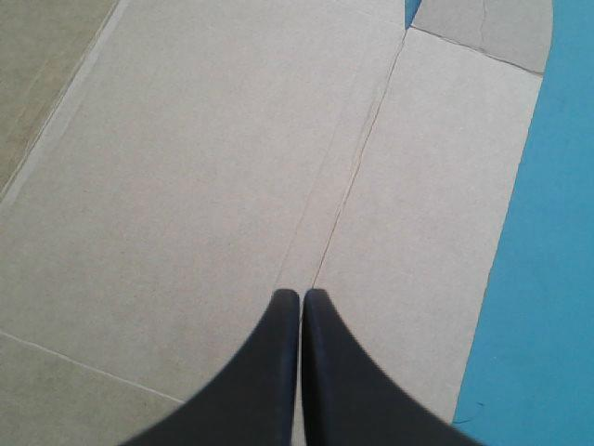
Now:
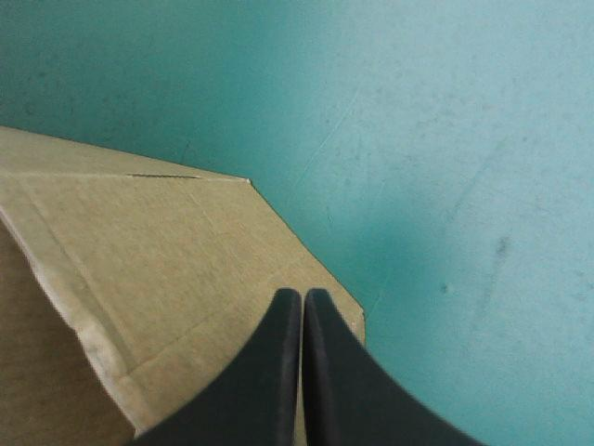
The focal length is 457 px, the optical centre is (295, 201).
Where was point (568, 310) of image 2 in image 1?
[470, 96]
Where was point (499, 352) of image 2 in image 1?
[422, 123]
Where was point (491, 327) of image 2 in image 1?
[416, 105]
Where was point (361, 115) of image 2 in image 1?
out of view
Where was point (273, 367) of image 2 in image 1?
on the gripper
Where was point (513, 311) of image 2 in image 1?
[432, 94]
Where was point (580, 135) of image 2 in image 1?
out of view
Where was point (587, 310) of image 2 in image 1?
[483, 97]
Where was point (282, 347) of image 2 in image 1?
on the gripper
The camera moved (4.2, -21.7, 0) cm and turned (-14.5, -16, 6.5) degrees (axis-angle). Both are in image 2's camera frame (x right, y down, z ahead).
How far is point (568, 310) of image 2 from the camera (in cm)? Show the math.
Same point in image 1: (470, 96)
Lens distortion: small
With the camera's turn undone = (470, 96) rotated by (14.5, 16, -6.5) degrees = (647, -104)
Shift in y = -104 − 310 = -414 px
Pixels from centre = -104 − 201 = -305 px
Depth = (focal length × move down − pixels from centre × move ahead) / shift = (457 × (-21.7) − (-305) × 0) / (-414) = (-9916.9 − 0) / (-414) = -9916.9 / (-414) = 24.0 cm
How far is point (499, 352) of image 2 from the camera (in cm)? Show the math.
Same point in image 1: (422, 123)
Lens distortion: small
With the camera's turn undone = (422, 123) rotated by (14.5, 16, -6.5) degrees = (576, -51)
Shift in y = -51 − 352 = -403 px
Pixels from centre = -51 − 201 = -252 px
Depth = (focal length × move down − pixels from centre × move ahead) / shift = (457 × (-21.7) − (-252) × 0) / (-403) = (-9916.9 − 0) / (-403) = -9916.9 / (-403) = 24.6 cm
